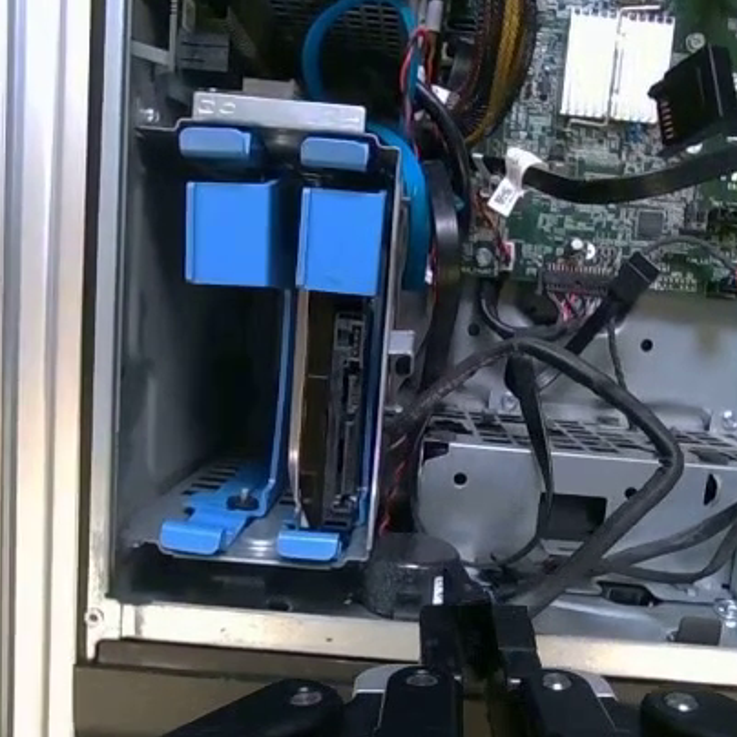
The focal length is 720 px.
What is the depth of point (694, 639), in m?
0.191
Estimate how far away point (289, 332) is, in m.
0.218
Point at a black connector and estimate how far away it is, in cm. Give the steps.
Position in the image: (695, 99)
Endpoints: (685, 59), (704, 138)
Size in the image = √((704 − 685)² + (138 − 59)²) = 81 px
Real size ≈ 1.5 cm
Distance = focal length × real size / size in the image = 720 × 1.5 / 81 = 13.3 cm
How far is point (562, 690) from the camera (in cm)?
11.2
